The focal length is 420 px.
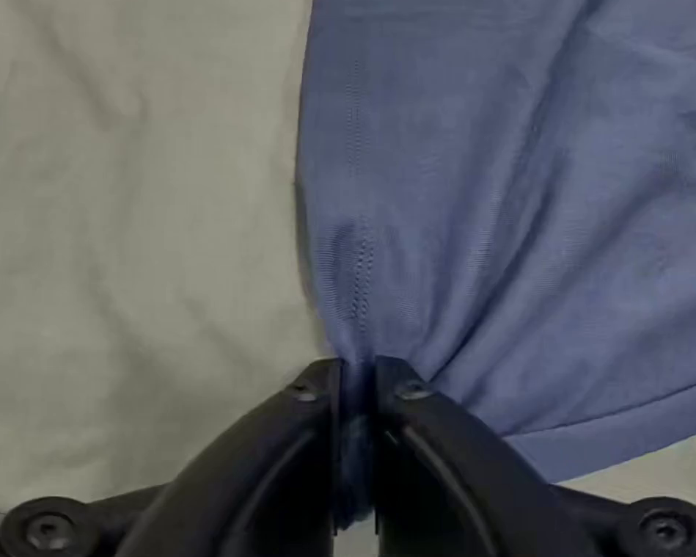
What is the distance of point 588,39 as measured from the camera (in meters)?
0.148

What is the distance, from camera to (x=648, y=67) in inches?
5.76

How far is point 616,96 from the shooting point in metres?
0.146

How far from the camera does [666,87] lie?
14.6 cm

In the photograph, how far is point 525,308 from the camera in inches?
5.48

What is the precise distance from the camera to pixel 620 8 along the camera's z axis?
5.94 inches

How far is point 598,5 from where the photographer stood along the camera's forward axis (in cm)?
15.0

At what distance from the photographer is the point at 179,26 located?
151 millimetres
